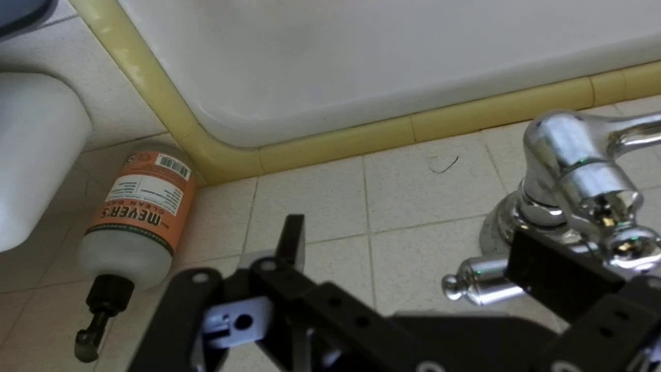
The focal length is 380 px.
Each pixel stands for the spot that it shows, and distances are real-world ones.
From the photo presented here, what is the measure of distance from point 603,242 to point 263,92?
0.32 meters

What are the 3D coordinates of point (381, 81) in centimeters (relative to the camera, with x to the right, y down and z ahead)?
(4.6, -10.0, 35.8)

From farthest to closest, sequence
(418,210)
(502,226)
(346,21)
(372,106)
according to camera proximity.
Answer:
(346,21), (372,106), (418,210), (502,226)

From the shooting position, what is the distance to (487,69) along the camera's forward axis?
33.6cm

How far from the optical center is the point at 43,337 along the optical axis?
32.0 cm

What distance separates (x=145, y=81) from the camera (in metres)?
0.31

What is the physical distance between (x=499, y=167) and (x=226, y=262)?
240 mm

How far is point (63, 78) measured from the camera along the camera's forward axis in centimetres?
30.0

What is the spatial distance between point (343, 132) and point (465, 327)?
289 mm

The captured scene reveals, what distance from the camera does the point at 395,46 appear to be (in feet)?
1.22

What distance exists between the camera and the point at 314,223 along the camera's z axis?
0.32 meters

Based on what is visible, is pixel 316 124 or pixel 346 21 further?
pixel 346 21

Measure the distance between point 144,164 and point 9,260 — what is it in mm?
218

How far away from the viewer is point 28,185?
25.4 centimetres

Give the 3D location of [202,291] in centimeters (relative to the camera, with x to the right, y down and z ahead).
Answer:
(-3.5, 2.8, 10.1)

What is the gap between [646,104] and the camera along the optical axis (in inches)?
12.49

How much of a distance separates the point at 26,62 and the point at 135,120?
82 millimetres

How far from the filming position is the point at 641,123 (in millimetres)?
181

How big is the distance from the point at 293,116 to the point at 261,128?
0.03 metres

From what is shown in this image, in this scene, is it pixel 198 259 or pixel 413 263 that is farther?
pixel 198 259

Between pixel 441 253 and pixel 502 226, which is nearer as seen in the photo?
pixel 502 226

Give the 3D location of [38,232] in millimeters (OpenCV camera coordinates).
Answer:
(-328, 50, 421)

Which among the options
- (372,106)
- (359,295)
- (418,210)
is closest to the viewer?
(359,295)
